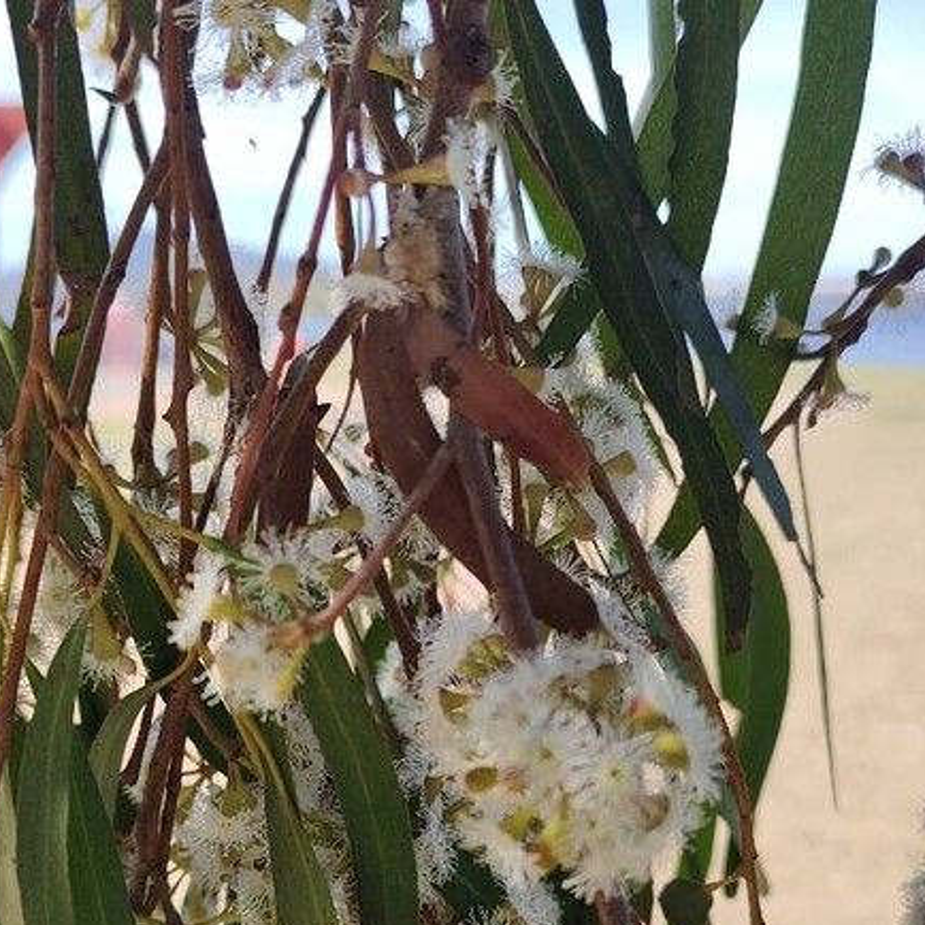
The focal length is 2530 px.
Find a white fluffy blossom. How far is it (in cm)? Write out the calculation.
Location: (563, 753)
Endpoints: (418, 676), (695, 821)
Apparent size = √((695 − 418)² + (821 − 676)²) = 313 px
Physical size ≈ 5.8 cm
Depth = focal length × physical size ÷ apparent size = 2530 × 5.8 ÷ 313 = 46.9 cm
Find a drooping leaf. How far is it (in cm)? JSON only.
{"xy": [374, 877], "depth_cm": 61.0}
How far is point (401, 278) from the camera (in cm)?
50.0
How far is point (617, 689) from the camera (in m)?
0.473
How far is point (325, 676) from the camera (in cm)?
60.6
